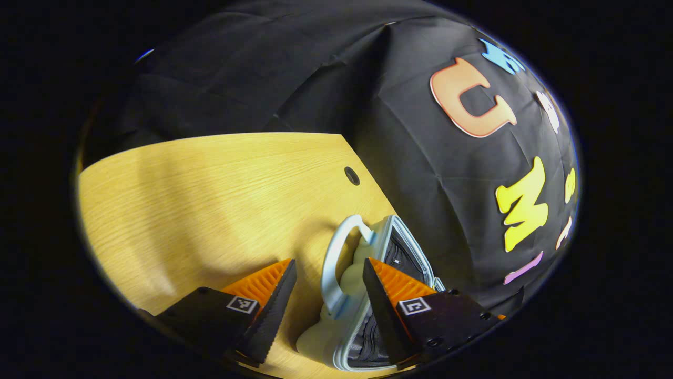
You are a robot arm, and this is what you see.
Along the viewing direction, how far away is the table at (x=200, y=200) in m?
Looking through the camera, the table at (x=200, y=200) is about 0.109 m away.

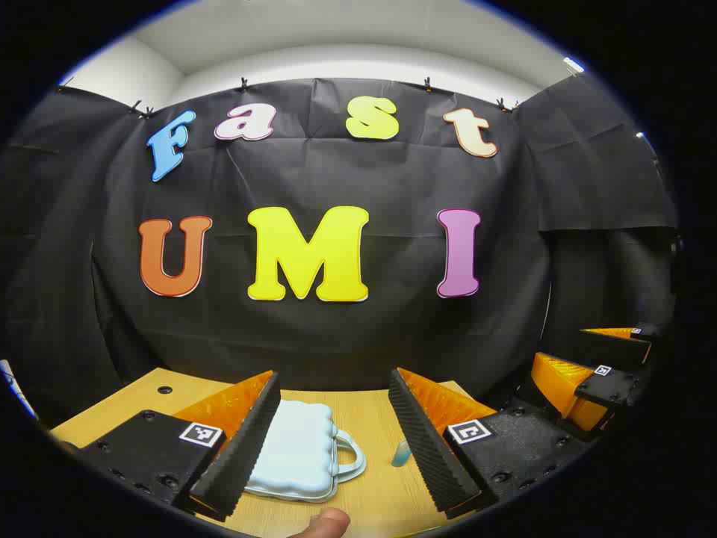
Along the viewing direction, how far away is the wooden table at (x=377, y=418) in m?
Looking through the camera, the wooden table at (x=377, y=418) is about 0.508 m away.

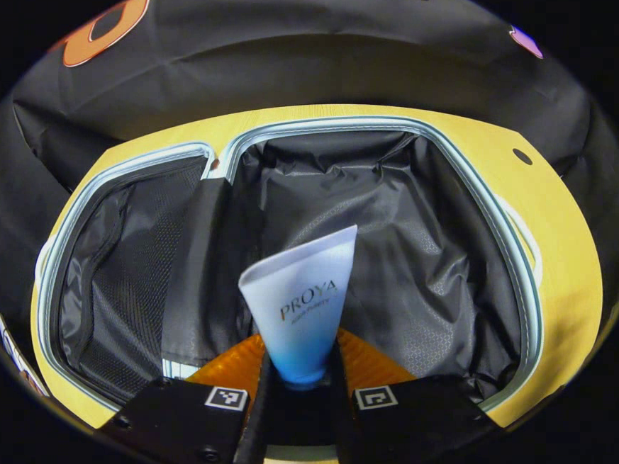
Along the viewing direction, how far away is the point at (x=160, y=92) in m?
Looking through the camera, the point at (x=160, y=92) is about 0.277 m away.

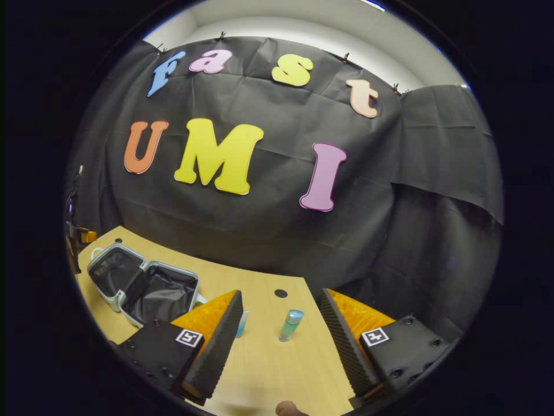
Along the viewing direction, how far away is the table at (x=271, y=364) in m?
Looking through the camera, the table at (x=271, y=364) is about 0.344 m away.

